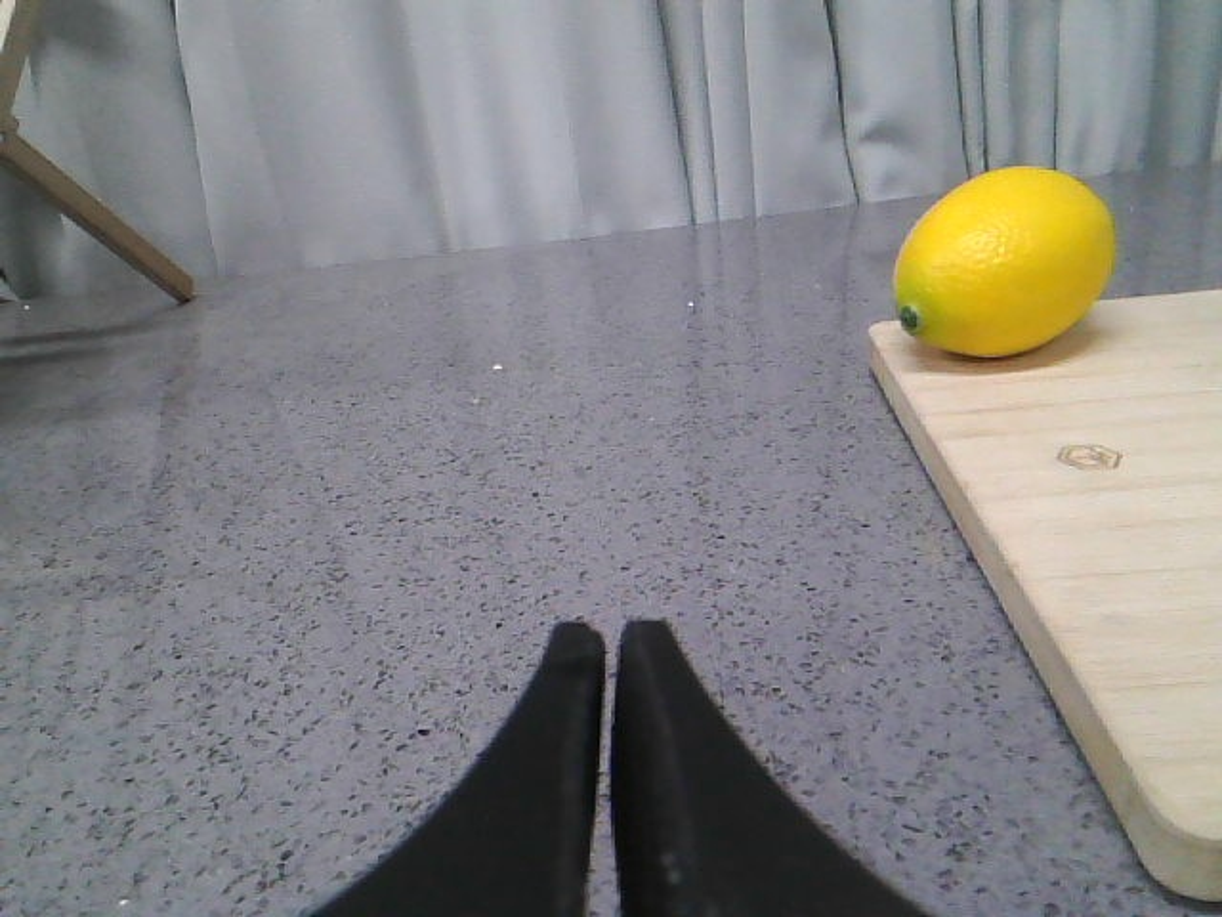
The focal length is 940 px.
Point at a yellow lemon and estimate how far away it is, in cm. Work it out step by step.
Position in the image: (1007, 258)
Edges: (896, 261), (1114, 261)
Span in pixels = 1114 - 896 = 218 px
Physical span ≈ 7.5 cm
Distance = focal length · physical span / span in pixels = 940 · 7.5 / 218 = 32.3 cm
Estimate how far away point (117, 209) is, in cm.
71.4
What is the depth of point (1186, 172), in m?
0.67
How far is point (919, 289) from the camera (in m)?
0.34
